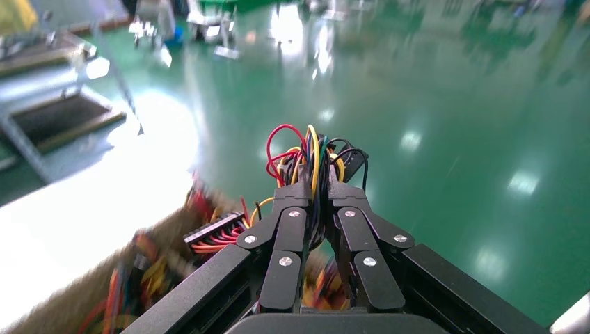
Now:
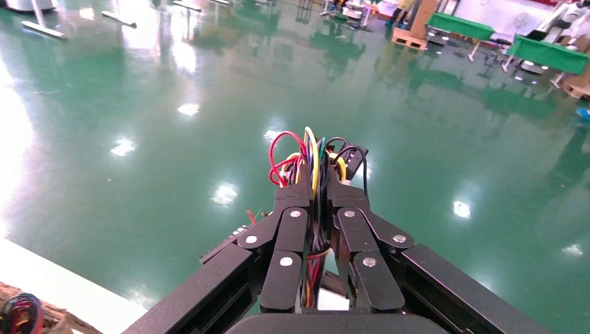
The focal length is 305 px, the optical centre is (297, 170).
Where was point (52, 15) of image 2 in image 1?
[233, 43]
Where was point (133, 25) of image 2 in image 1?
[290, 42]
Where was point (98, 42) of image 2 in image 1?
[263, 58]
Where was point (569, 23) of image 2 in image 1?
out of view
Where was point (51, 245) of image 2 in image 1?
hidden
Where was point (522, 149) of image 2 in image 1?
out of view
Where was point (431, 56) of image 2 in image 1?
out of view
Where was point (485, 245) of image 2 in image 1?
out of view
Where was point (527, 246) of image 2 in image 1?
out of view
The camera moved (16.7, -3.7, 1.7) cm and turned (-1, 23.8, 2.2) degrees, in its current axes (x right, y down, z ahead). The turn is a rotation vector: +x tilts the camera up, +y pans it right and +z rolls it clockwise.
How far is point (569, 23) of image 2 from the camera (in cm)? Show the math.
Match in image 1: out of view, so can't triangulate
Estimated depth ~ 503.6 cm
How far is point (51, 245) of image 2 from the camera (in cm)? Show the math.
Match in image 1: hidden, so can't triangulate
Estimated depth ~ 132.4 cm
